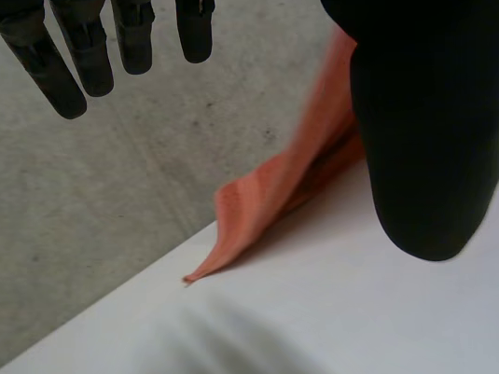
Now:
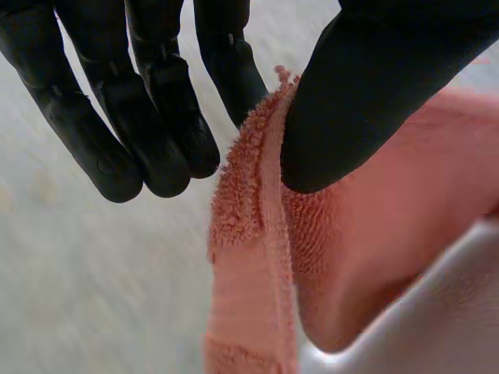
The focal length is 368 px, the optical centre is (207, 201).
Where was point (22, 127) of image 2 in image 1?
out of view
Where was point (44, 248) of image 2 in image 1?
out of view
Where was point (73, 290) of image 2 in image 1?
out of view
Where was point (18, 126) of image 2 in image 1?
out of view
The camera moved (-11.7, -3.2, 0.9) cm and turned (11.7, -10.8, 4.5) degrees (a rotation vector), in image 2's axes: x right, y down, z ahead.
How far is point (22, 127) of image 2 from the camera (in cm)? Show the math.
In image 1: out of view, so can't triangulate
Depth by eye ≈ 52.2 cm
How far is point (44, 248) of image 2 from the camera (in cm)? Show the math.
In image 1: out of view, so can't triangulate
Depth by eye ≈ 49.7 cm
